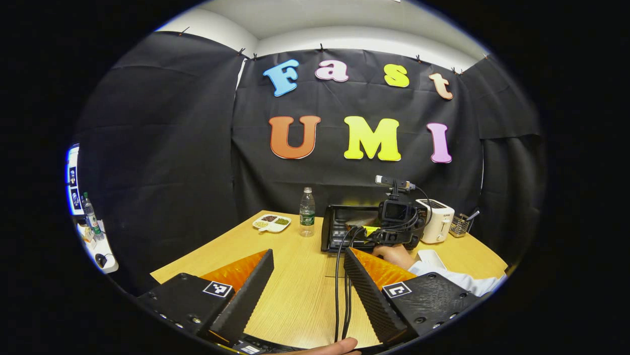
Checking: how far is the spot at pixel (347, 217) from the spot at pixel (317, 298)?
[A] 596 mm [B] 285 mm
-> B
From the viewpoint of this shot, is the spot at pixel (347, 217) under 300 mm away?
[A] No [B] Yes
-> A
Distance to the spot at pixel (242, 154) exceeds distance to the spot at pixel (317, 298) by how much?
[A] 326 mm [B] 678 mm
-> B
What's the depth to the spot at pixel (328, 221)?
[A] 301 mm [B] 467 mm
-> B
depth from camera for the spot at pixel (268, 208)
[A] 491 mm [B] 1966 mm [C] 983 mm [D] 3934 mm
-> C
Need depth of the spot at pixel (258, 151) from the camera.
[A] 953 mm [B] 3509 mm [C] 1829 mm
-> A
Need depth of the spot at pixel (342, 121) from the camera.
[A] 3694 mm [B] 461 mm [C] 922 mm [D] 1846 mm
-> C
Distance between the spot at pixel (328, 221) and the spot at pixel (258, 151) please
[A] 713 mm [B] 1468 mm
-> A
